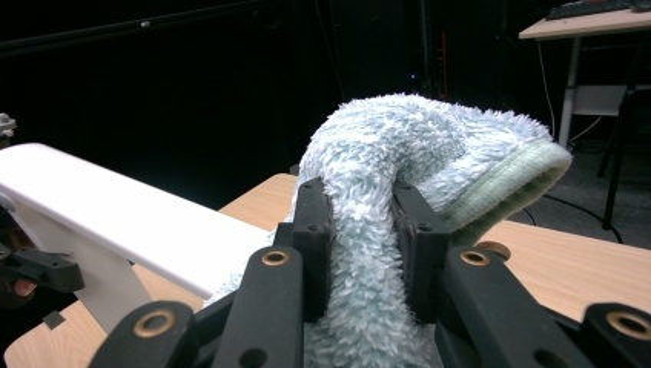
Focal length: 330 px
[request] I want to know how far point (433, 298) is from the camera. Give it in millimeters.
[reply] Maybe 78mm.
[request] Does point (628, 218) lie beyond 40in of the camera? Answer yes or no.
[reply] yes
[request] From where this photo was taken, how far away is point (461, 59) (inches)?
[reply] It's 76.1in away.
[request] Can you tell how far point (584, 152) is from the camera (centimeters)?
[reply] 184.2cm.
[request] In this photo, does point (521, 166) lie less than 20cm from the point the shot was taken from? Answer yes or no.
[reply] yes
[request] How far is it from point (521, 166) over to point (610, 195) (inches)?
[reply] Somewhere around 60.6in.
